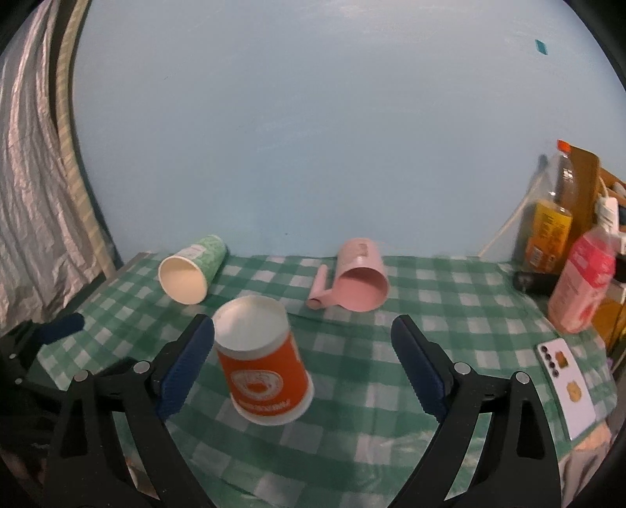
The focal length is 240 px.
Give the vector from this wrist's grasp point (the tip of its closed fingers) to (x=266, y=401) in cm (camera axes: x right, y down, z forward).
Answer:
(-3.2, 8.2, 3.9)

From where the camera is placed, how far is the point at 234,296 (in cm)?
36.2

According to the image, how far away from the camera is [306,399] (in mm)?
199

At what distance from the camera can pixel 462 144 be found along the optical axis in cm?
29.6

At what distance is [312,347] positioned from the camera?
0.885 ft

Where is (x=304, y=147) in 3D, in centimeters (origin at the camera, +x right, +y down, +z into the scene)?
(-0.1, -16.9, 35.4)

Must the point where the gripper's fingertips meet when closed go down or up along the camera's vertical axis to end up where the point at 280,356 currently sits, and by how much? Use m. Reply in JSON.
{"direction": "down", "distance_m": 0.035}

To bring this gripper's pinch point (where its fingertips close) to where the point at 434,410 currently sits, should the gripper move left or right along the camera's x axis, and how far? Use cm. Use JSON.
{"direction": "right", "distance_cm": 4.3}

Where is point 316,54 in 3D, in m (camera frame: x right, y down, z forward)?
(0.017, -0.301, 0.272)

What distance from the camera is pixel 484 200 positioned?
32.9 cm

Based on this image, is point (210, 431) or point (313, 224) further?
point (313, 224)

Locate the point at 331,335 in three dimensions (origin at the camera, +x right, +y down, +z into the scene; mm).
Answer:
(33, 99, 284)

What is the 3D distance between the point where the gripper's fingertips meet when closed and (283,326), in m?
0.038

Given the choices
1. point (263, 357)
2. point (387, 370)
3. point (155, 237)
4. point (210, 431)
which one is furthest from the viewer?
point (155, 237)

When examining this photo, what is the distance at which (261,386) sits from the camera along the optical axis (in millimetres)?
160

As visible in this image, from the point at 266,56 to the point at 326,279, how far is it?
0.371 m

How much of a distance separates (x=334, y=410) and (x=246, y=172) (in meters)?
0.372

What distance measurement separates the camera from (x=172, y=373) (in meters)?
0.066

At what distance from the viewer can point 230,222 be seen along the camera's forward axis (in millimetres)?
444

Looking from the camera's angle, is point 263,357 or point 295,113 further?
point 295,113

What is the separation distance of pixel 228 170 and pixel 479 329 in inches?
18.41

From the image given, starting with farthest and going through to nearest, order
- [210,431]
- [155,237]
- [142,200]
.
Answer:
[155,237], [142,200], [210,431]

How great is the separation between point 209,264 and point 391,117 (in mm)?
361

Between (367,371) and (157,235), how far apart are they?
520 mm

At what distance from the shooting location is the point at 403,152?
32.8cm

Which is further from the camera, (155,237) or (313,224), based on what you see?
(155,237)

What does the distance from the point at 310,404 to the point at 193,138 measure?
0.446 m
